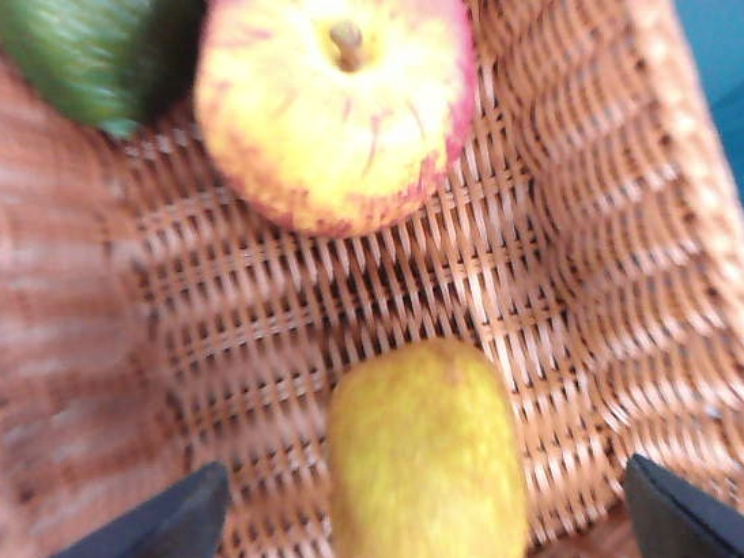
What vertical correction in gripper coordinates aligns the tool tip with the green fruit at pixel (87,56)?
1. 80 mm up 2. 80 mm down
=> 1.
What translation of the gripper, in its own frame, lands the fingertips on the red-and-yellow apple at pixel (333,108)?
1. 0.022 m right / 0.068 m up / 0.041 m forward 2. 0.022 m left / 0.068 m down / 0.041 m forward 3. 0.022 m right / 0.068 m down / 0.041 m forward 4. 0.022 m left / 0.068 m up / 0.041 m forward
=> 4.
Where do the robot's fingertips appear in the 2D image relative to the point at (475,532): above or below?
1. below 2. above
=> 2.
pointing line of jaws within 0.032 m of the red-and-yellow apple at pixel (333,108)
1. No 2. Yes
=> 1.
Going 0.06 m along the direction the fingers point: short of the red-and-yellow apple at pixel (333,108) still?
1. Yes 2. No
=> 2.
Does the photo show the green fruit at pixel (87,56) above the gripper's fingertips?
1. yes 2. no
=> 1.
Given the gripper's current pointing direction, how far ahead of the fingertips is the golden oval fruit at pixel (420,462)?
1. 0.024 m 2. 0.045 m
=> 1.
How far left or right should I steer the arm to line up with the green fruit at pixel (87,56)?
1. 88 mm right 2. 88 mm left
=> 2.
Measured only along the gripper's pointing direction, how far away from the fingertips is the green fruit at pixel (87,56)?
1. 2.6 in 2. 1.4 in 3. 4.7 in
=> 1.
